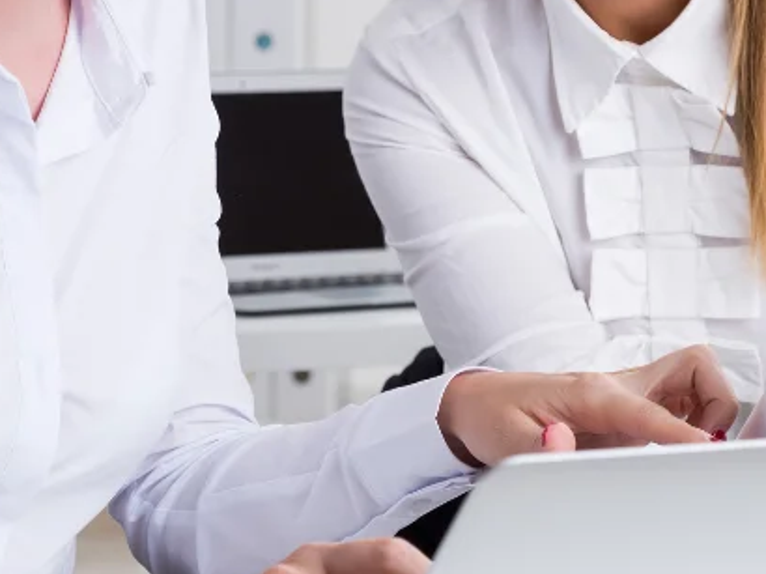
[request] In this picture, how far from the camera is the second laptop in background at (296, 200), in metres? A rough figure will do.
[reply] It's 3.3 meters away.
